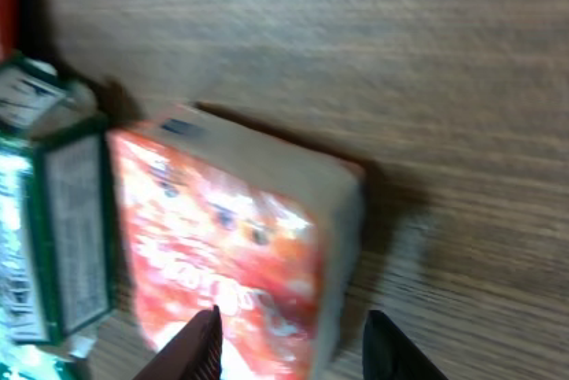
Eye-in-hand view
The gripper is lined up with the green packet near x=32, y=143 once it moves 6.9 centimetres to the left and 2.8 centimetres up.
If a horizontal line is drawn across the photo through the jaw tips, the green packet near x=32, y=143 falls above it.
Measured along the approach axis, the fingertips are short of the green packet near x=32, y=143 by 3.7 centimetres.
